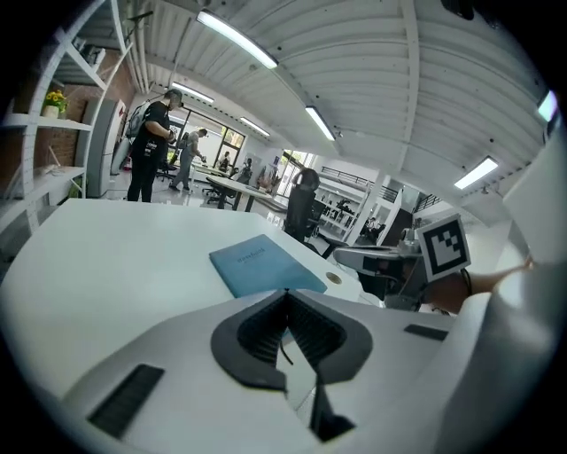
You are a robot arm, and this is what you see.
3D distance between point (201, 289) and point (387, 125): 3.26 m
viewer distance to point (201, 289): 0.19 m
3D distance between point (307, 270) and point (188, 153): 3.70 m
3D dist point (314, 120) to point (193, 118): 4.42 m
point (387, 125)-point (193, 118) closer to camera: point (387, 125)
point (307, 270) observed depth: 0.27 m
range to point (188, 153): 2.53 m
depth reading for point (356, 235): 3.71 m
